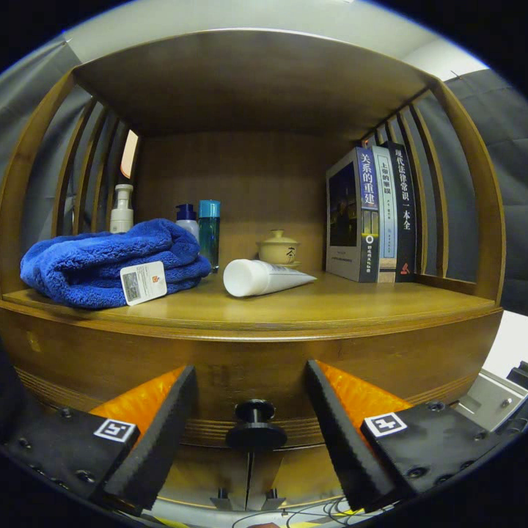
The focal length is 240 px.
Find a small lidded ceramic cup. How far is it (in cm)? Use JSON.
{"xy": [278, 248], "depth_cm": 43.5}
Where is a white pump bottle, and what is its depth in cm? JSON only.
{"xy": [122, 209], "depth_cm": 39.9}
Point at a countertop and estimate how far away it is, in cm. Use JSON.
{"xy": [361, 301], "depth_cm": 22.6}
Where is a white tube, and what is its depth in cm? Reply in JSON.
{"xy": [262, 277], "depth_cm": 23.9}
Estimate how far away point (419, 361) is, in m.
0.155
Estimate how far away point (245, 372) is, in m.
0.150
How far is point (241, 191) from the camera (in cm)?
51.4
